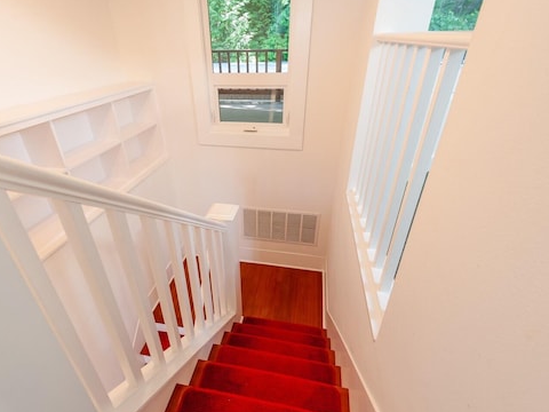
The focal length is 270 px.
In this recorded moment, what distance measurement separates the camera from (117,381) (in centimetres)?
185

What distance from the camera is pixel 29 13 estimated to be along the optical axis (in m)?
1.43

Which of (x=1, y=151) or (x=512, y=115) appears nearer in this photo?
(x=512, y=115)

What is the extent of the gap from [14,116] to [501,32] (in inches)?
71.4

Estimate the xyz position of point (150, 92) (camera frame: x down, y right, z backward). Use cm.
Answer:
(-102, -112, -232)

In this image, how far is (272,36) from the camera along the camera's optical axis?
7.12 ft

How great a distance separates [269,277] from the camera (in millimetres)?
3055

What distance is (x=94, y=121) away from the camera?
1.89m

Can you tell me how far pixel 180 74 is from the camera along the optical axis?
7.48ft

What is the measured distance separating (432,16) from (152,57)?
2.03 metres

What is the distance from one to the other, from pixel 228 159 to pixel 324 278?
162 centimetres

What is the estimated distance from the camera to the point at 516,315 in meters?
0.44

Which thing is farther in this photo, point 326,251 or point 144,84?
point 326,251

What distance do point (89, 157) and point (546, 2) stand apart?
204 centimetres

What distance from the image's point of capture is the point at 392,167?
4.03 feet

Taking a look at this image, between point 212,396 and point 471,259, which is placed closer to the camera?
point 471,259

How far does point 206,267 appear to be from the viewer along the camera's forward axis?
137 cm

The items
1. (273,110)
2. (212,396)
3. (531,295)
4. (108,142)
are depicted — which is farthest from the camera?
(273,110)

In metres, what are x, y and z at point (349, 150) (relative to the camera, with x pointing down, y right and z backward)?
(-0.39, 0.51, -1.98)

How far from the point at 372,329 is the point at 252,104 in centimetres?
205

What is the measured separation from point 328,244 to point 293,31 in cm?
194

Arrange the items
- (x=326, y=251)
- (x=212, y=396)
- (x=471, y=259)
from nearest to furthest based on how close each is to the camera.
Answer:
(x=471, y=259), (x=212, y=396), (x=326, y=251)

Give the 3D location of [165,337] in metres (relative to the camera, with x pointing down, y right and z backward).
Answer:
(1.15, -0.98, -2.33)
